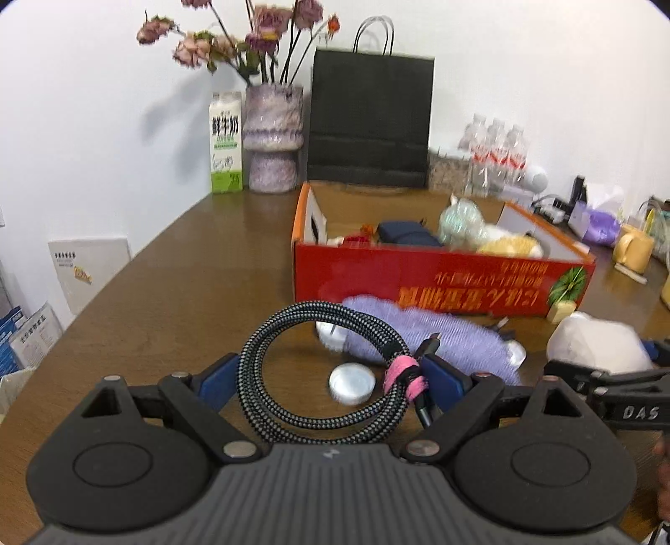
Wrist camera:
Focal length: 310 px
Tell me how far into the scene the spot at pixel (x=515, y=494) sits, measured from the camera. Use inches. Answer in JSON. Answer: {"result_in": 1.6}
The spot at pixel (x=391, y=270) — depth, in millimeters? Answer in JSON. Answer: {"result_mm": 250}
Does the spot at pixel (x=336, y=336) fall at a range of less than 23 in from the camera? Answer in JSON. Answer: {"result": true}
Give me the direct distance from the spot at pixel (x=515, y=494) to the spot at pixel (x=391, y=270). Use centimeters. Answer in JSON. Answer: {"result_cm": 21.6}
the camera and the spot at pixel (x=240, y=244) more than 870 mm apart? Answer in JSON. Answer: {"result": false}
